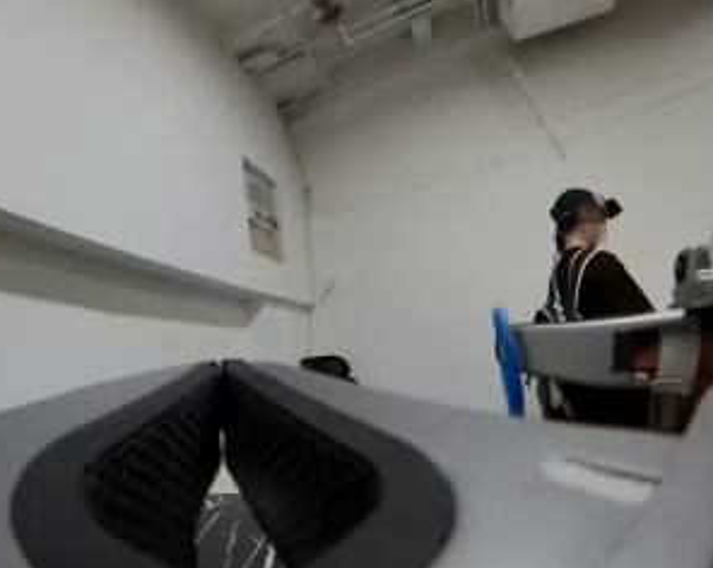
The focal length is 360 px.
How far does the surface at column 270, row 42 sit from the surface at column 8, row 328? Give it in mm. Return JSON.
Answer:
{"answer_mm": 2155}
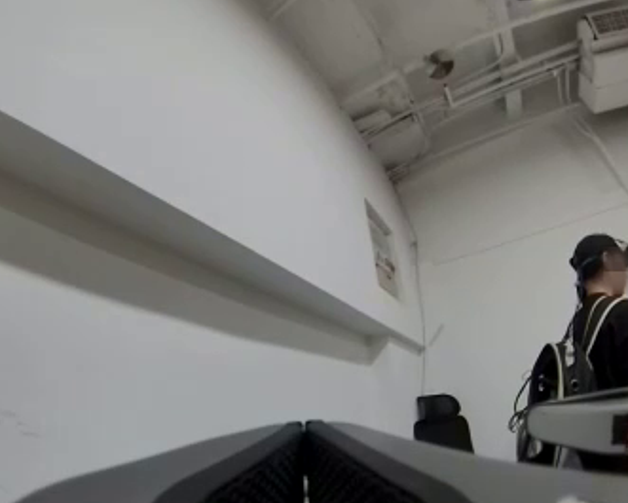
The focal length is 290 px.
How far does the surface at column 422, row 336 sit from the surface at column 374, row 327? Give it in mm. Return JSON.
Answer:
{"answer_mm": 758}
